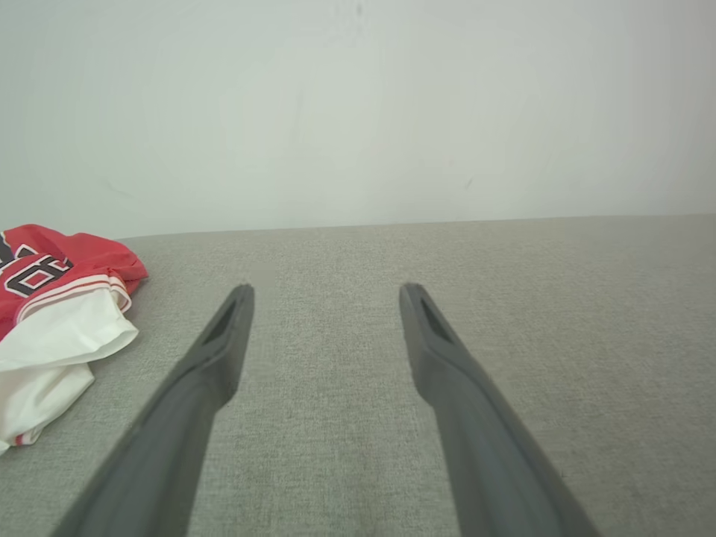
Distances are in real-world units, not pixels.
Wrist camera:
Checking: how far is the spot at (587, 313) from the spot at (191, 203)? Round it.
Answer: Roughly 56 centimetres
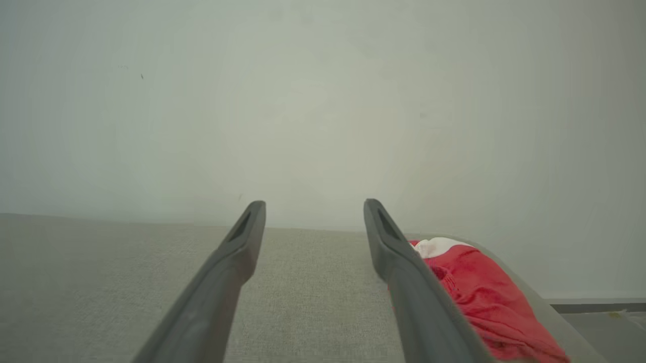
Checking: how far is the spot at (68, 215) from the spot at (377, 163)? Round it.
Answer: Roughly 77 centimetres
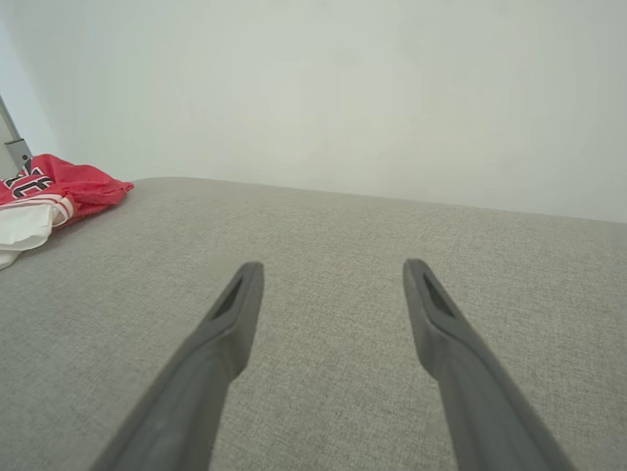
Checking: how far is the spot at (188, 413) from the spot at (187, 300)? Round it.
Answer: Roughly 20 centimetres
